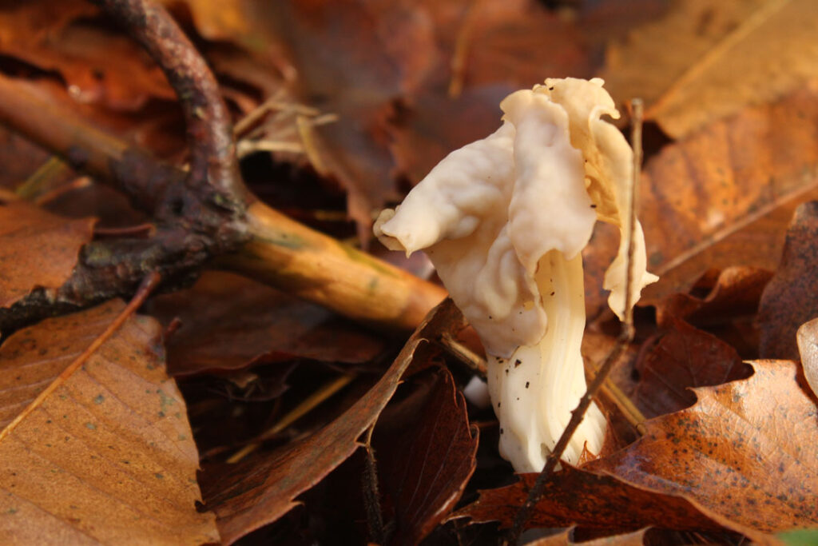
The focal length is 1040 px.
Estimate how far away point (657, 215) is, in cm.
23.0
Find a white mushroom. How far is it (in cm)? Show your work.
Pixel: (529, 252)
Edge pixels: (529, 92), (529, 468)
Apparent span = 468 − 92 = 376 px
True span ≈ 6.0 cm
Distance = focal length × true span / apparent span = 1040 × 6.0 / 376 = 16.6 cm
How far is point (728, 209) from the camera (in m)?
0.232
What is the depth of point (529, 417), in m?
0.170
